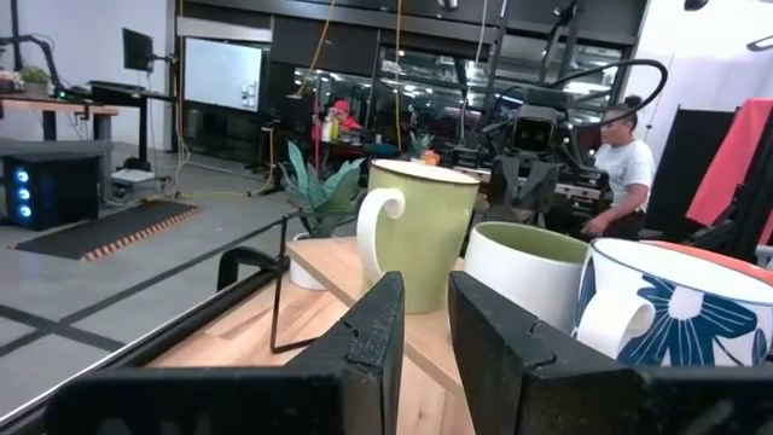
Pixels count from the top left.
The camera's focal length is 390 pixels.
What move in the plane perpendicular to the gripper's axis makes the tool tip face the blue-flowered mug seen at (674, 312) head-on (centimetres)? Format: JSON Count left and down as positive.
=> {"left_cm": -11.4, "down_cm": 4.0}
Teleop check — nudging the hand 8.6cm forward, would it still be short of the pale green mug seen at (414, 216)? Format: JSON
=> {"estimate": true}
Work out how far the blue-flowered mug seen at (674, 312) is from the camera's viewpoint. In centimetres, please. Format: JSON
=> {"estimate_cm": 16.9}
